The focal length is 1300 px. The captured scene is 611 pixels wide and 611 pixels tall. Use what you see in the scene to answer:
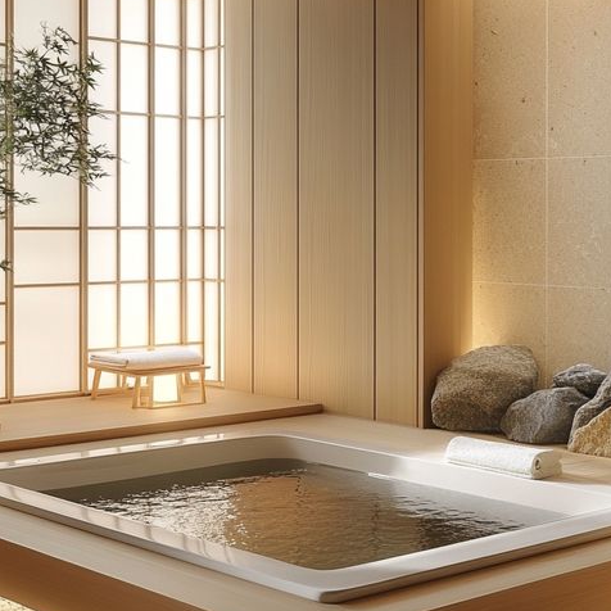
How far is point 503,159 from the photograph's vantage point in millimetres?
6496

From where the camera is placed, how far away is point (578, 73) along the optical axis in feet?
20.2

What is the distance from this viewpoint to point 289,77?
6989 mm

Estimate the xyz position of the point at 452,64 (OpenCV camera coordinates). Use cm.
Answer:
(73, -119, 644)

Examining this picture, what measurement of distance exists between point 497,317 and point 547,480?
1.74m

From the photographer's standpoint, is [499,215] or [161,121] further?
[161,121]

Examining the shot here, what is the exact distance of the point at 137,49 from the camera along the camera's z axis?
7601 millimetres

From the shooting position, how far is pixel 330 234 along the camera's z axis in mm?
6827

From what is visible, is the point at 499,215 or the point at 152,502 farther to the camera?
the point at 499,215

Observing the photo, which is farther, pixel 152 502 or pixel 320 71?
pixel 320 71

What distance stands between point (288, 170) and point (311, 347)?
970 mm

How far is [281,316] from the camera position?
7108mm

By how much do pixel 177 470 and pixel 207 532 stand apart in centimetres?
112

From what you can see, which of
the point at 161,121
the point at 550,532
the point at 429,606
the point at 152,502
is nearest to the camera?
the point at 429,606

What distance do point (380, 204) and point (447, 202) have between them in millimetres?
334

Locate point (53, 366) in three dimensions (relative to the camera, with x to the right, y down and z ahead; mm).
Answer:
(-1422, 344, 7261)

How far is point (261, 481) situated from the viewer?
17.6 feet

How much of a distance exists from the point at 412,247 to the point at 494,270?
481 millimetres

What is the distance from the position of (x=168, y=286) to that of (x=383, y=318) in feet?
5.89

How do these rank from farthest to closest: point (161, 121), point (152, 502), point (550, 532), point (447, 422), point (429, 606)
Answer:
point (161, 121)
point (447, 422)
point (152, 502)
point (550, 532)
point (429, 606)

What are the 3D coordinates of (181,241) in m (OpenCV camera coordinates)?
(-0.75, -0.39, 7.88)

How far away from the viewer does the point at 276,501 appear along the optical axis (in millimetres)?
4976

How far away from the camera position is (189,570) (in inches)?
141
